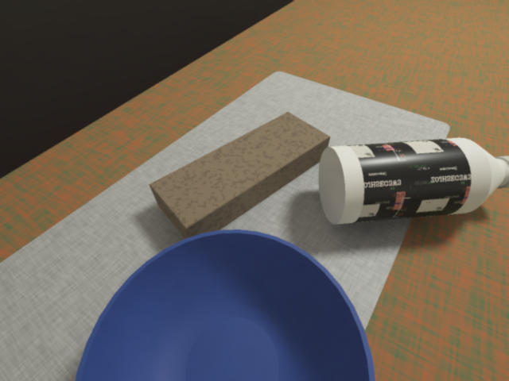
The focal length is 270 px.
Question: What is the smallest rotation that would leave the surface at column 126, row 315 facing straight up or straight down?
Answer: ~66°.

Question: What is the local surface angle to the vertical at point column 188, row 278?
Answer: ~35°.

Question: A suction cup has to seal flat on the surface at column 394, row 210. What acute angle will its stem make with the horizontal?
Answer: ~3°.

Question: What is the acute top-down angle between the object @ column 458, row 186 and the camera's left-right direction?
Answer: ~6°.

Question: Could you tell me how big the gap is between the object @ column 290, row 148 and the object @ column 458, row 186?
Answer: ~19 millimeters.

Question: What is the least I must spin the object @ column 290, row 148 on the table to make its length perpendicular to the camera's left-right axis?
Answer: ~50°.

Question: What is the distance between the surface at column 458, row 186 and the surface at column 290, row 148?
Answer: ~148 millimeters.

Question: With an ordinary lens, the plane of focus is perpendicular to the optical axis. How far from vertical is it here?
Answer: ~49°.

